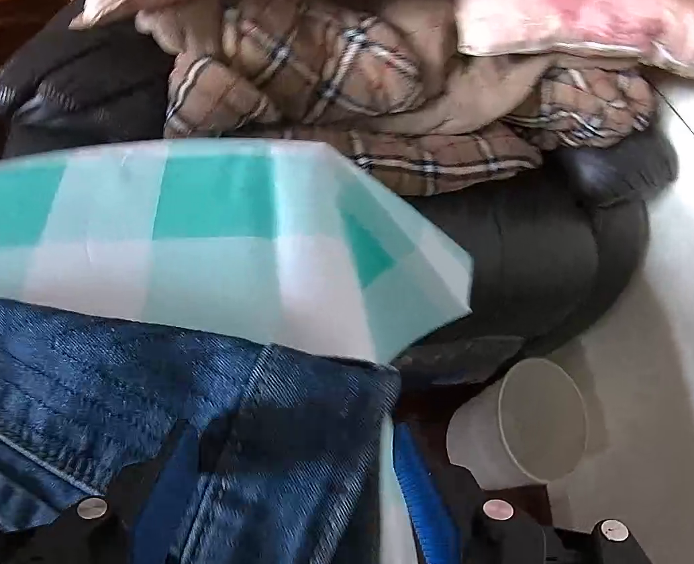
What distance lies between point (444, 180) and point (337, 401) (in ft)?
1.136

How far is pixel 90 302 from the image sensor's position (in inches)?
5.64

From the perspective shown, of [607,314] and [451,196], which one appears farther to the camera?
[607,314]

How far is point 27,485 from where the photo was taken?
88 millimetres

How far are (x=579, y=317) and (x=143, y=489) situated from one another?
0.696 metres

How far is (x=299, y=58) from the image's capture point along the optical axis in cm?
33.3

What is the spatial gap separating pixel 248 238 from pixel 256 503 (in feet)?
0.368

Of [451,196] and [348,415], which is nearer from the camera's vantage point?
[348,415]

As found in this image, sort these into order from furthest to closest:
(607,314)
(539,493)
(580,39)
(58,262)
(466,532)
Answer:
1. (539,493)
2. (607,314)
3. (580,39)
4. (58,262)
5. (466,532)

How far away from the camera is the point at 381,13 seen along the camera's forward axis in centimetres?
35.6

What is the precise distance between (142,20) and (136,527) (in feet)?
1.242

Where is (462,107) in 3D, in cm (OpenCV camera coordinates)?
(12.4, -18.3, 39.5)

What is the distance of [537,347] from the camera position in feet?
2.325

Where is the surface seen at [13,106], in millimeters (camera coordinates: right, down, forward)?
(-295, -174, 262)

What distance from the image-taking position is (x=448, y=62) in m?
0.373

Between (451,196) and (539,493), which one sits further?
(539,493)

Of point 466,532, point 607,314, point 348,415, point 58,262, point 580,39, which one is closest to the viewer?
point 466,532

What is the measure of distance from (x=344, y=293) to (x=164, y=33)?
287 millimetres

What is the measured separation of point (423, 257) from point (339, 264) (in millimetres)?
101

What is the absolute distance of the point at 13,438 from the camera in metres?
0.093

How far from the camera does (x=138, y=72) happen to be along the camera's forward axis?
0.988ft

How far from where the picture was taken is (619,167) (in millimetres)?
463

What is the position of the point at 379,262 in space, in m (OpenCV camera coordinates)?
(0.020, -0.012, 0.254)
